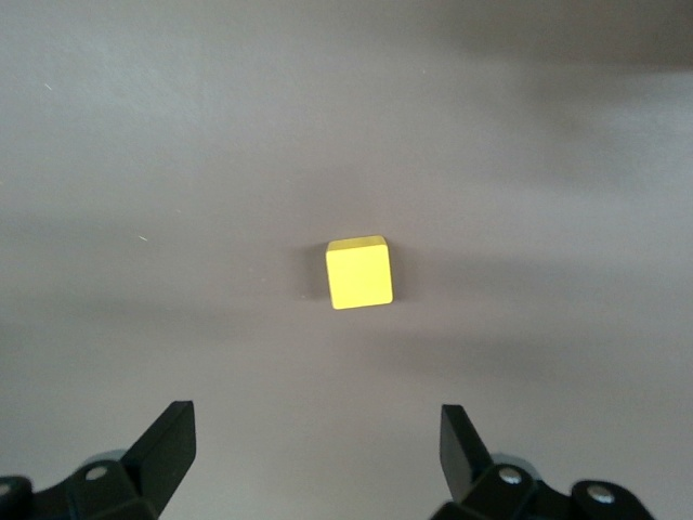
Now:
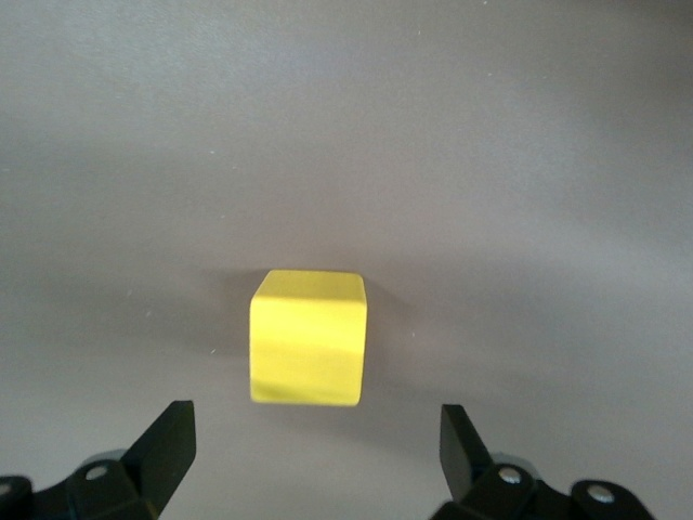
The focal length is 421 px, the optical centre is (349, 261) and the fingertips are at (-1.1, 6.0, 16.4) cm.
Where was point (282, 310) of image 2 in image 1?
[341, 255]
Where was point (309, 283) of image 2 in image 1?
[353, 242]
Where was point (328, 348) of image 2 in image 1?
[370, 280]
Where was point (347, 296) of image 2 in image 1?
[376, 244]
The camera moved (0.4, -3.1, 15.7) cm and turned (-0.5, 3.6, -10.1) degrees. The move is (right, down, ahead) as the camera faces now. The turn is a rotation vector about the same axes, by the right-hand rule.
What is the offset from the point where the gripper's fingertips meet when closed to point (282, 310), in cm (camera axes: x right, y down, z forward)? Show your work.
Match in image 1: (341, 255)
Lens distortion: small
Corrected for the turn = (341, 255) rotated by (0.5, -3.6, 10.1) degrees = (316, 248)
Disparity in y = 248 - 310 = -62 px
Pixels from centre = 248 - 261 = -13 px
Depth = (focal length · move down - pixels from centre · move ahead) / disparity = (421 · (-3.1) - (-13) · 15.7) / (-62) = (-1305.1 - (-204.1)) / (-62) = -1101 / (-62) = 17.8 cm
Right of the camera = (x - centre x) · depth / focal length = (282 - 349) · 17.8 / 421 = -2.8 cm
Down from the camera = (y - centre y) · depth / focal length = (310 - 261) · 17.8 / 421 = 2.1 cm
From the fingertips = (right, down, depth) - fingertips = (-2.8, 2.1, 17.8) - (-1.1, 6.0, 16.4) = (-1.7, -3.9, 1.4) cm
Between the fingers? no
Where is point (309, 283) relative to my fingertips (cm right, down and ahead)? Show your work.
Match in image 1: (353, 242)
Lens distortion: small
Corrected for the turn = (353, 242) rotated by (0.5, -3.6, 10.1) degrees = (330, 237)
Disparity in y = 237 - 283 = -46 px
Pixels from centre = 237 - 261 = -24 px
Depth = (focal length · move down - pixels from centre · move ahead) / disparity = (421 · (-3.1) - (-24) · 15.7) / (-46) = (-1305.1 - (-376.8)) / (-46) = -928.3 / (-46) = 20.2 cm
Right of the camera = (x - centre x) · depth / focal length = (309 - 349) · 20.2 / 421 = -1.9 cm
Down from the camera = (y - centre y) · depth / focal length = (283 - 261) · 20.2 / 421 = 1.1 cm
From the fingertips = (right, down, depth) - fingertips = (-1.9, 1.1, 20.2) - (-1.1, 6.0, 16.4) = (-0.8, -4.9, 3.8) cm
Between the fingers? no
